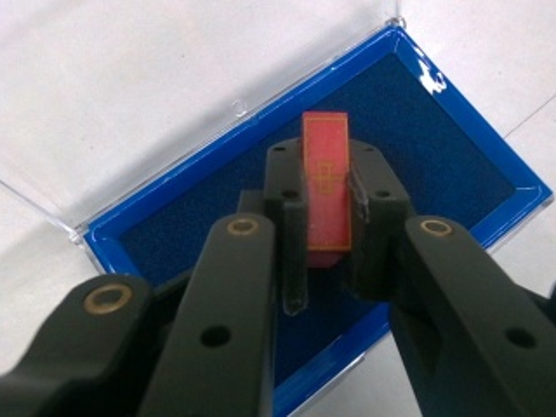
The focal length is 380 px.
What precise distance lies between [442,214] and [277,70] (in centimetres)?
8.4

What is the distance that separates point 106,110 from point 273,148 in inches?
3.05

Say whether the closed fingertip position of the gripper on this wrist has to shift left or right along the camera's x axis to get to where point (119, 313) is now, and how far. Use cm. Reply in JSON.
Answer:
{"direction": "left", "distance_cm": 3.5}

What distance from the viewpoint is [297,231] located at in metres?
0.087

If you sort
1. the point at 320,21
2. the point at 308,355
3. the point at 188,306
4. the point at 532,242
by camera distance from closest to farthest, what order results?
the point at 188,306 → the point at 308,355 → the point at 532,242 → the point at 320,21

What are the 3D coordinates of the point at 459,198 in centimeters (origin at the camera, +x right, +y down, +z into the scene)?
(6.1, -0.3, 12.3)

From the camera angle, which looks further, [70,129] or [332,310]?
[70,129]

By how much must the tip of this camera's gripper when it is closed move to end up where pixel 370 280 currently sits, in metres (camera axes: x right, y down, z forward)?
(0.013, 0.022, -0.019)

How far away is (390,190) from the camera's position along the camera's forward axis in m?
0.086

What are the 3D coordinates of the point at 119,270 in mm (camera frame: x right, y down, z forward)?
(-49, 19, 118)

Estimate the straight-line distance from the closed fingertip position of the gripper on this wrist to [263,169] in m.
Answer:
0.025

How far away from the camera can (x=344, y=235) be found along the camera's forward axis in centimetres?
9.9

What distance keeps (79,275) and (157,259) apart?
0.034 m

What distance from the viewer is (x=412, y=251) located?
7.4 centimetres

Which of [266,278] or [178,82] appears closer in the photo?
[266,278]

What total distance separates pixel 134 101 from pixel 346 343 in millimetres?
118

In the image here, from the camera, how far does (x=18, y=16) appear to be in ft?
0.516

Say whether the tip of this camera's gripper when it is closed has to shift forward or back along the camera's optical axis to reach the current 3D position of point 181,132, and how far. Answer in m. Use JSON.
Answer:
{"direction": "forward", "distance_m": 0.038}

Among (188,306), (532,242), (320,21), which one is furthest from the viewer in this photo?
(320,21)

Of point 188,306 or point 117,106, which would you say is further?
point 117,106

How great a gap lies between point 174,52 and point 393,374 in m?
0.146

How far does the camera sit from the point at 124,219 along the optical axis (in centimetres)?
12.1

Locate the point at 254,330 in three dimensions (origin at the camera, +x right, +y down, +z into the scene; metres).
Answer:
(-0.003, 0.018, 0.055)

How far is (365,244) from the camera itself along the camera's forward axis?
3.36 inches

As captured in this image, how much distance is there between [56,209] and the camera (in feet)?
0.456

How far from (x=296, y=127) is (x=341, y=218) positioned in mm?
45

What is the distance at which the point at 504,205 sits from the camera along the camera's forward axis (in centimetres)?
12.2
